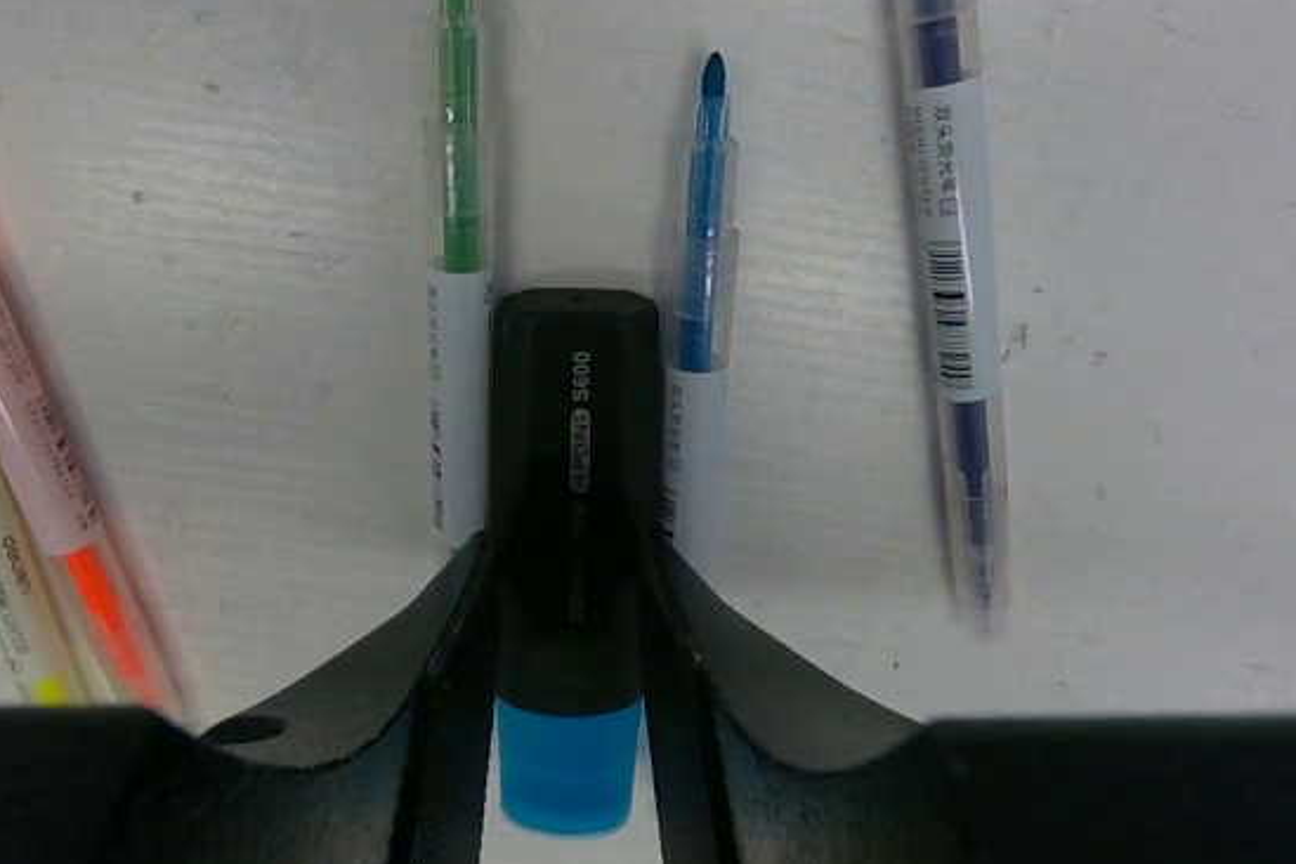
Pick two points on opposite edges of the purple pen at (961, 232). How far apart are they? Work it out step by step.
Physical size ~ 1.0 cm
Edges: (918, 236), (993, 230)
Size in pixels = sqrt((993 - 918)**2 + (236 - 230)**2) = 75 px
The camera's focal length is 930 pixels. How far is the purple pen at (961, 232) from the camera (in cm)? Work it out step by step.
Distance from the camera = focal length * physical size / size in pixels = 930 * 1.0 / 75 = 12.4 cm
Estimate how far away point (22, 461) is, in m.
0.15
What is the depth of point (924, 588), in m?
0.17
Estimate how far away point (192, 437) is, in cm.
15.4
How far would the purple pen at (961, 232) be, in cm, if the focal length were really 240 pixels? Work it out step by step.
Distance from the camera = focal length * physical size / size in pixels = 240 * 1.0 / 75 = 3.2 cm
